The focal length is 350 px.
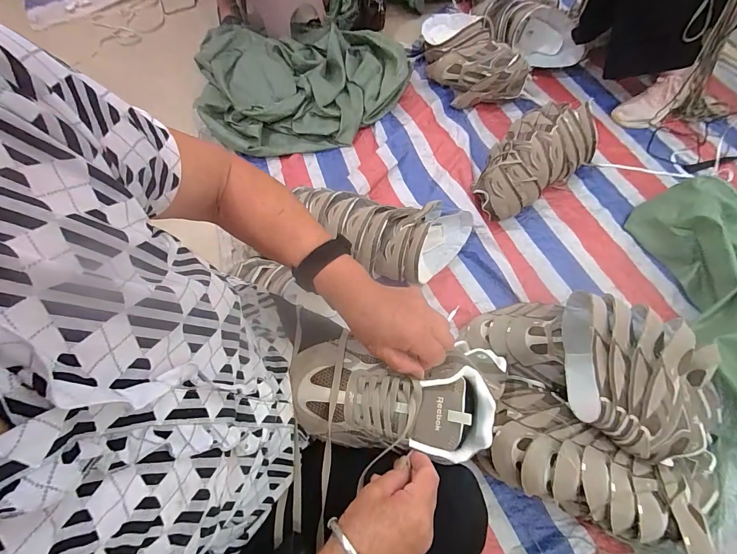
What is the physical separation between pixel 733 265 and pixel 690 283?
0.088m

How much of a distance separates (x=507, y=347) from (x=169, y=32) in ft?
5.576

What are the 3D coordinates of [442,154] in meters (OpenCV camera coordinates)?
(0.223, -0.370, 1.062)

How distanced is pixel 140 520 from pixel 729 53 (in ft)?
6.172

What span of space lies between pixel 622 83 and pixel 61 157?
1476mm

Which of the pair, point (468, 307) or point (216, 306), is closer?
point (216, 306)

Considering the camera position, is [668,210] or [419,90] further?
[419,90]

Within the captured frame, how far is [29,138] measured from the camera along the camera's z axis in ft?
0.593

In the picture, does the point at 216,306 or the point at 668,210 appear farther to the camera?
the point at 668,210

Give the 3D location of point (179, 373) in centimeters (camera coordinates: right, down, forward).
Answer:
(-12.4, 6.3, 23.1)

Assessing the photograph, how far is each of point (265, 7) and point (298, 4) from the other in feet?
0.431

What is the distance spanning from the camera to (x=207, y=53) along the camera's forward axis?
3.554ft

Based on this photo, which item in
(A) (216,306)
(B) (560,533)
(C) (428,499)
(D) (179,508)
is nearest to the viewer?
(D) (179,508)

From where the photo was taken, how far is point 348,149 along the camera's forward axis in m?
1.085

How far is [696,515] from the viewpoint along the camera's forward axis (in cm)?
56.0

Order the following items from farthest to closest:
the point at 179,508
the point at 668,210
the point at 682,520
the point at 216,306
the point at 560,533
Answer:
the point at 668,210
the point at 560,533
the point at 682,520
the point at 216,306
the point at 179,508

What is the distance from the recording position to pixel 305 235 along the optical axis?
369 mm

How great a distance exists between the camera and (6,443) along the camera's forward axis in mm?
150

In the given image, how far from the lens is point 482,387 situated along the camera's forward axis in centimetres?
40.5

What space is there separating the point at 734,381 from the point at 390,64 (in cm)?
116.0

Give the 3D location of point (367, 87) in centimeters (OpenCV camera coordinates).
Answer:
(-0.4, -60.4, 112.3)

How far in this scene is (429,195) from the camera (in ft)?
3.327

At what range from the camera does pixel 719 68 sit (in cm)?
114.0
